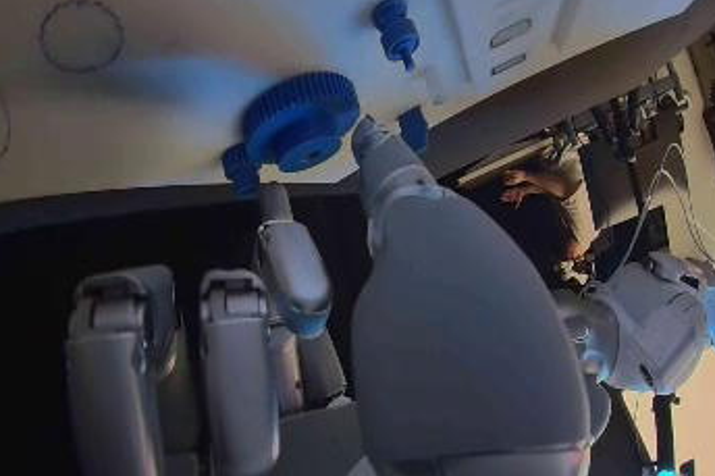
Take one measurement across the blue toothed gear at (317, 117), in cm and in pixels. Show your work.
Actual size ≈ 5.5 cm
Edges: (246, 141), (359, 103)
Apparent size = sqrt((359 - 246)^2 + (141 - 103)^2) = 119 px
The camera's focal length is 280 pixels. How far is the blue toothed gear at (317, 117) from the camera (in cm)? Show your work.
Depth = focal length * actual size / apparent size = 280 * 5.5 / 119 = 12.9 cm
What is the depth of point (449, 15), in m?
0.097
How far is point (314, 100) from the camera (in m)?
0.113
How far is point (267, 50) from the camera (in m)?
0.088
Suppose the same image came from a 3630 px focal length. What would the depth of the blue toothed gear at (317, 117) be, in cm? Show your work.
Depth = focal length * actual size / apparent size = 3630 * 5.5 / 119 = 167.8 cm
